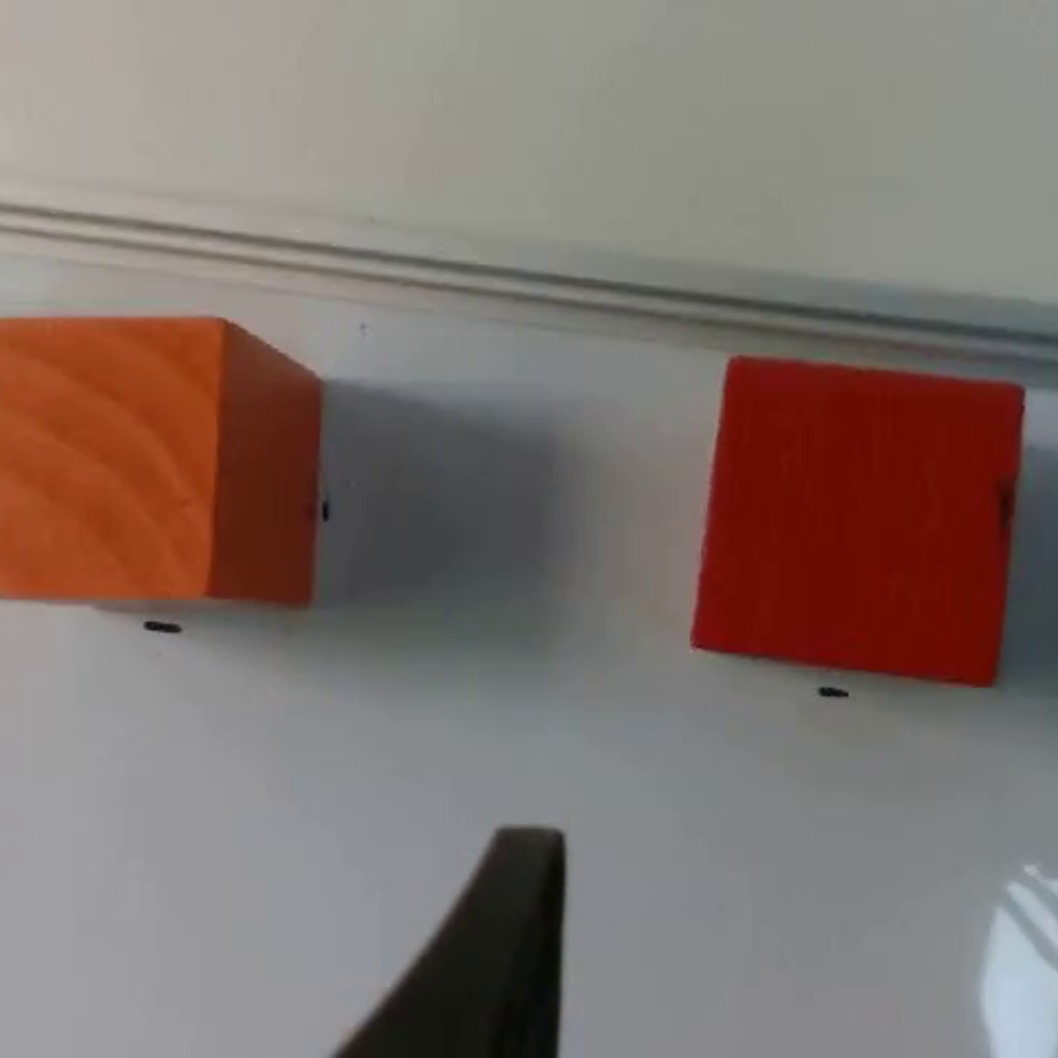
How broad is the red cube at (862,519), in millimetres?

About 45 millimetres

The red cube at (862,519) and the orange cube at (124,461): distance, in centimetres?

About 11.8 centimetres

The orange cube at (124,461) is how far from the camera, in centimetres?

About 21.9 centimetres

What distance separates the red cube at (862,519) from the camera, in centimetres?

About 20.3 centimetres

